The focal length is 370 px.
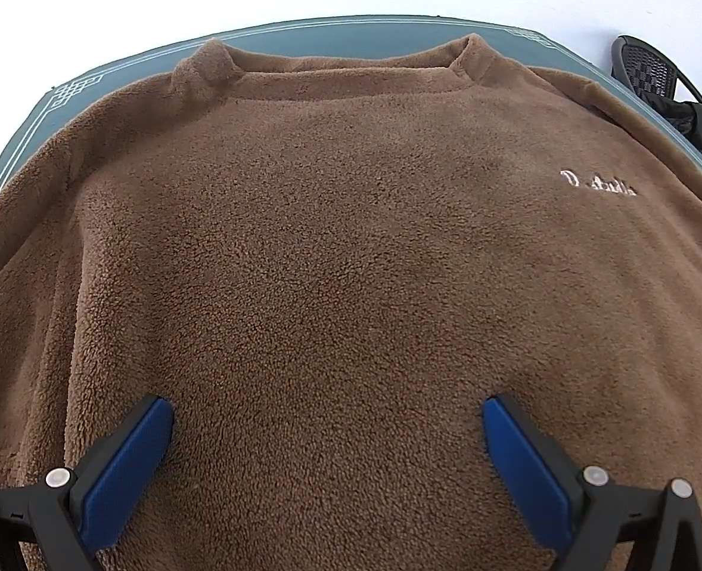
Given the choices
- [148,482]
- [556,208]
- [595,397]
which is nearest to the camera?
[148,482]

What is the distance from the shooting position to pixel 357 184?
158 mm

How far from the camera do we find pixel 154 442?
8.3 cm

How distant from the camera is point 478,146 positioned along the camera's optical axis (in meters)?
0.184

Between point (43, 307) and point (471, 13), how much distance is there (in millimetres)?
639

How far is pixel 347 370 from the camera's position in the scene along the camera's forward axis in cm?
10.9

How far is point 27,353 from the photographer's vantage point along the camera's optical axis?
0.096 m

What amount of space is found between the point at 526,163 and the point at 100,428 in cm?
22.3

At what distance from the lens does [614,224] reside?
0.156 m

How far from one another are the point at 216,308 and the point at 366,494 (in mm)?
76

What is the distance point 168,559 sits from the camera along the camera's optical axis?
0.069 m

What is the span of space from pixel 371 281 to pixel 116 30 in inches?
18.56

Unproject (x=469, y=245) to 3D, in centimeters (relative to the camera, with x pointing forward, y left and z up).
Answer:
(14.1, -4.7, 1.6)

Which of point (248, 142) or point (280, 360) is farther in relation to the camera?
point (248, 142)

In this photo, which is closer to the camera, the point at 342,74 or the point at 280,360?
the point at 280,360

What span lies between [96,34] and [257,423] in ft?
1.642

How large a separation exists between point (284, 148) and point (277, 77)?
0.078m

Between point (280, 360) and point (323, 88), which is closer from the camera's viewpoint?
point (280, 360)

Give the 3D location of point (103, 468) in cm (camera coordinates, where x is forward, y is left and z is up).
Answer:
(6.2, 5.6, -4.2)

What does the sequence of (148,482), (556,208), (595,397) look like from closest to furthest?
1. (148,482)
2. (595,397)
3. (556,208)

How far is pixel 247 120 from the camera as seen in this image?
0.618 ft

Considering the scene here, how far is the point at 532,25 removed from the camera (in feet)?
1.551

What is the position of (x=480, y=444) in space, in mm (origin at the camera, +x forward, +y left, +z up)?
(97, -39, -47)
